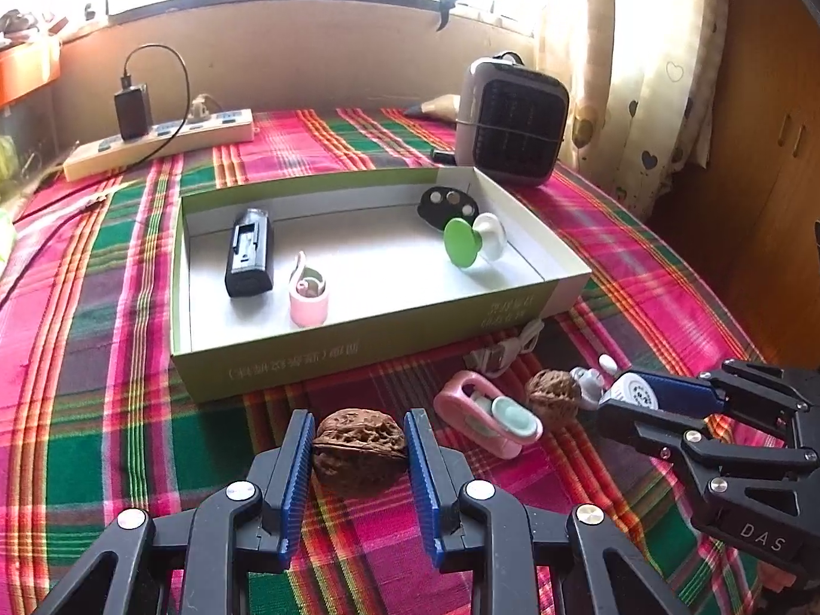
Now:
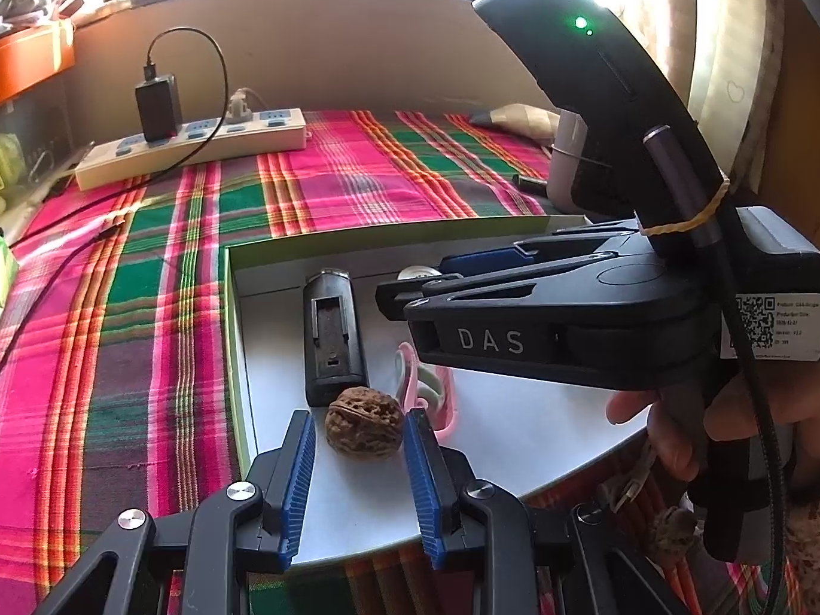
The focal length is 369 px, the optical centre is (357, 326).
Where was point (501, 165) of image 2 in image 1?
[422, 144]
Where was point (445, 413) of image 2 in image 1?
[323, 286]
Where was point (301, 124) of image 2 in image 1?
[249, 121]
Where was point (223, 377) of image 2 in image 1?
[172, 283]
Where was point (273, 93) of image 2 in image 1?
[230, 98]
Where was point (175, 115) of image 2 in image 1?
[147, 118]
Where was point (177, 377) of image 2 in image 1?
[140, 288]
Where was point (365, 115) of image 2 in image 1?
[309, 113]
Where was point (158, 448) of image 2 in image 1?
[121, 332]
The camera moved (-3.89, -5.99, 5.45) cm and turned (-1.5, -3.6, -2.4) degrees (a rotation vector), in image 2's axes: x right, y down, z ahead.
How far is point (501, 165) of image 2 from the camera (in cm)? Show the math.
Match in image 1: (422, 144)
Lens distortion: too large to triangulate
Depth by eye ≈ 35.2 cm
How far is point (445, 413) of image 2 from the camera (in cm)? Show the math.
Match in image 1: (323, 286)
Lens distortion: small
Without the rotation = (323, 286) rotated by (1.5, 3.6, 2.4) degrees = (348, 275)
Shift in y = 275 − 413 = -138 px
Pixels from centre = 275 − 326 = -51 px
Depth = (focal length × move down − pixels from centre × move ahead) / shift = (369 × (-5.99) − (-51) × 5.45) / (-138) = (-2210.31 − (-277.95)) / (-138) = -1932.36 / (-138) = 14.0 cm
